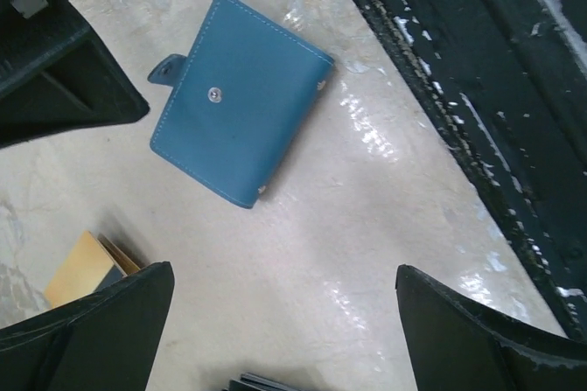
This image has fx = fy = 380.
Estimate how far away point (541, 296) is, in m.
0.208
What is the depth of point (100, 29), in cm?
28.0
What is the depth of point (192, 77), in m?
0.220
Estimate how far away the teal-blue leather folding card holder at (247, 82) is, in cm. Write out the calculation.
Physical size ~ 8.7 cm
Edges: (165, 59), (293, 136)
Apparent size = sqrt((293 - 165)**2 + (136 - 59)**2) = 149 px
Distance from the camera = focal length * physical size / apparent size = 380 * 8.7 / 149 = 22.2 cm
